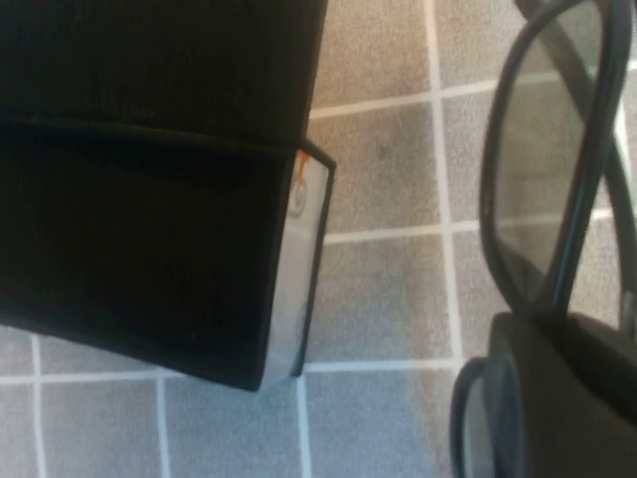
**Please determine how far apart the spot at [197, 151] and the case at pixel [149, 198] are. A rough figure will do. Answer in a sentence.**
The segment joining the spot at [197, 151] and the case at pixel [149, 198] has a length of 2 centimeters.

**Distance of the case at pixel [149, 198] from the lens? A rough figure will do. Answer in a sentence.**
From the lens, the case at pixel [149, 198] is about 16 centimeters away.

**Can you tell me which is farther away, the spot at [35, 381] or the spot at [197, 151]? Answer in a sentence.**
Of the spot at [35, 381] and the spot at [197, 151], the one sitting further away is the spot at [35, 381].

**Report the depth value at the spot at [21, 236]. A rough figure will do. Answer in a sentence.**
From the viewpoint of this photo, the spot at [21, 236] is 18 centimeters away.

